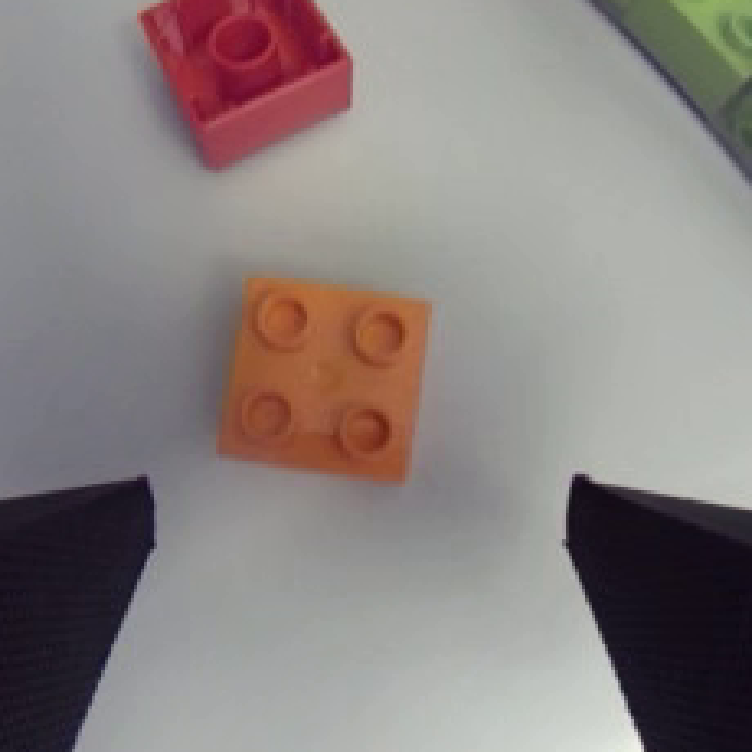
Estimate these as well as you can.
Roughly how far is the orange brick located at (325, 371) from the red brick located at (243, 57) in the actual scene? 67 millimetres
Tell me the width of the orange brick located at (325, 371) in the real world. 31 millimetres
please estimate depth for the orange brick located at (325, 371) 121 millimetres
